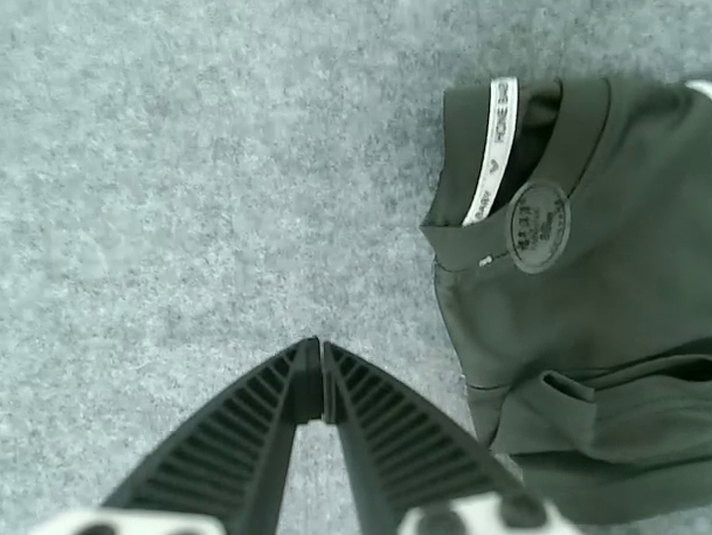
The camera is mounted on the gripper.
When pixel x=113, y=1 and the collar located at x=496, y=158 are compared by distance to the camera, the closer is the collar located at x=496, y=158.
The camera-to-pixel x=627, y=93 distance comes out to 202 mm.
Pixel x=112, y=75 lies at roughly 240 mm from the camera.
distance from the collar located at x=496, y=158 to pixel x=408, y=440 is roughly 133 mm
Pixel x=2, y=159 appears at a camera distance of 246 mm.
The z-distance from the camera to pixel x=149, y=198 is 244 mm.
